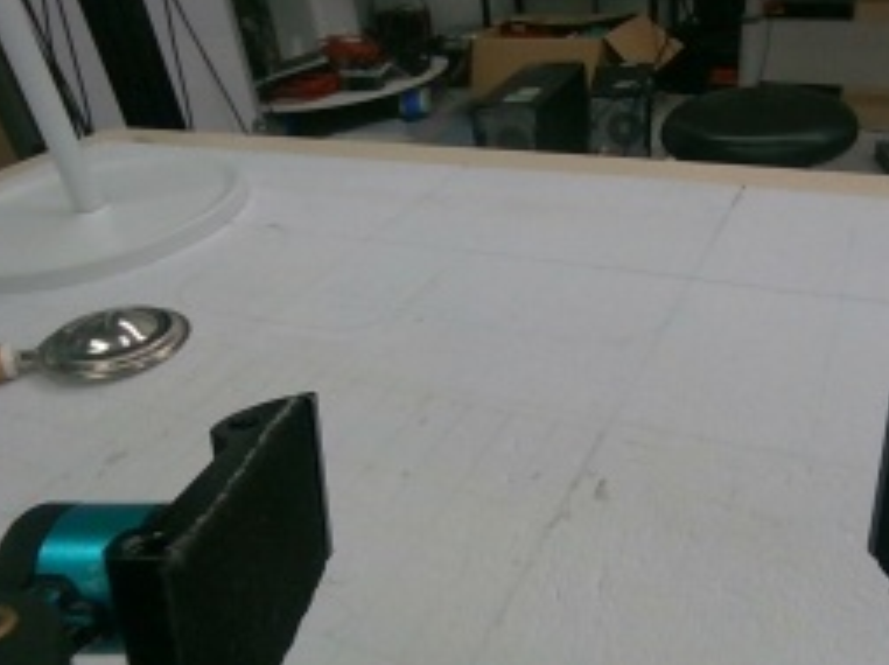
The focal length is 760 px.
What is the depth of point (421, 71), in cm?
307.9
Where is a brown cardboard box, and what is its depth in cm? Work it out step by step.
Pixel: (638, 43)
Edge pixels: (475, 60), (665, 35)
Size in pixels = √((665 − 475)² + (60 − 35)²) = 192 px
True size ≈ 68.8 cm
Distance from the camera = focal length × true size / size in pixels = 760 × 68.8 / 192 = 272.3 cm
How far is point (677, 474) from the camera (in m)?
0.28
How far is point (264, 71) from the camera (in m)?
2.90
